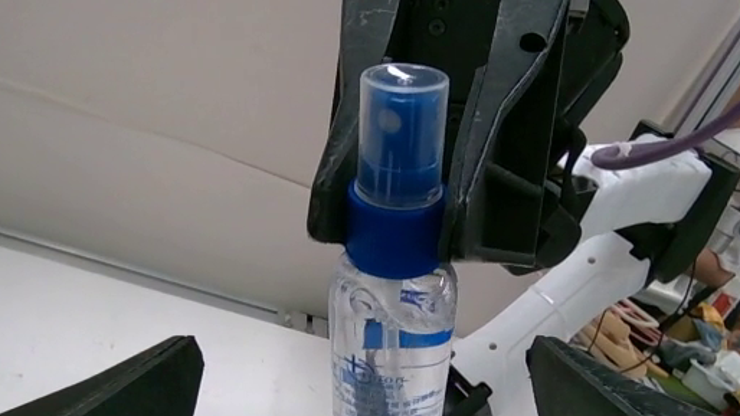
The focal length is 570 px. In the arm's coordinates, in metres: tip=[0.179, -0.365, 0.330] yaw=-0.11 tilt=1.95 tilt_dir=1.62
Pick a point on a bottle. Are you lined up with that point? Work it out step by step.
Bottle: at (392, 291)
Where the gripper would land if it went straight down: (363, 345)
Gap right in the picture ≈ -0.003 m
Gap up in the picture ≈ -0.018 m (measured parallel to the ground, though from here the point appears above the landing spot)
Picture right, in the arm's axes = (cos(yaw), sin(yaw)) = (cos(-0.11), sin(-0.11)) = (0.994, -0.110)
Picture up, in the arm's axes = (-sin(yaw), cos(yaw)) = (0.110, 0.994)
Move = gap right × picture right + gap up × picture up = -0.003 × (0.994, -0.110) + (-0.018) × (0.110, 0.994) = (-0.005, -0.018) m
Target = tip + move = (0.179, -0.365) + (-0.005, -0.018) = (0.174, -0.383) m
Length of the move = √((-0.005)² + (-0.018)²) = 0.019 m
Lined up (within 0.02 m)? 0.019 < 0.02, so yes
